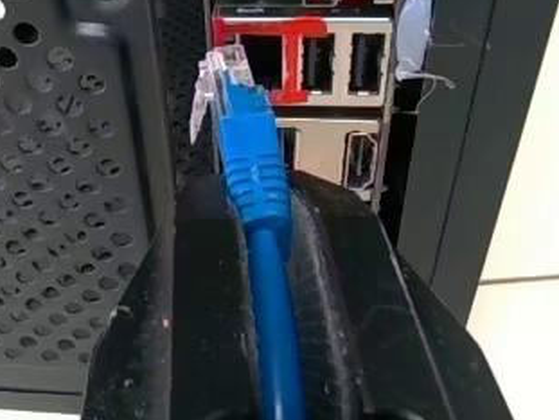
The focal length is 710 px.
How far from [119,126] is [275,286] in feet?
0.237

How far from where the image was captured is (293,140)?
14.5cm

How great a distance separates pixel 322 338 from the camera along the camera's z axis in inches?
2.66

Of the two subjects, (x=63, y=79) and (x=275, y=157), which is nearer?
(x=275, y=157)

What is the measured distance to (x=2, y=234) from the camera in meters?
0.160

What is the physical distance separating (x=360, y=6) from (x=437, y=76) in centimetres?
1.9

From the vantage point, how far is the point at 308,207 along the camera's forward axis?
7.8 cm

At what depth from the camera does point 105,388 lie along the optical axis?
62 millimetres

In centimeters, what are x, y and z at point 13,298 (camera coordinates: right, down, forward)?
(-6.8, 2.3, 17.6)

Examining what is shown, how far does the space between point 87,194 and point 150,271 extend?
0.085 metres

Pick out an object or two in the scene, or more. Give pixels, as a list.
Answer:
- blue ethernet cable (254, 175)

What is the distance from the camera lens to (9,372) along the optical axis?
0.199m

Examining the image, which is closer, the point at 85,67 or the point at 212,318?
the point at 212,318

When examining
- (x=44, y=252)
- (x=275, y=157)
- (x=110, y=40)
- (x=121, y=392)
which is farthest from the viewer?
(x=44, y=252)

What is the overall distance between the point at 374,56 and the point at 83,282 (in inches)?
3.52

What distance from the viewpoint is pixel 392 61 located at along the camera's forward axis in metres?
0.133

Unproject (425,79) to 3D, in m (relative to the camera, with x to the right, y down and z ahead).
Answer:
(0.027, -0.024, 0.134)

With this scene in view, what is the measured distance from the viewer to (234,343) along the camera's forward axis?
2.48 inches
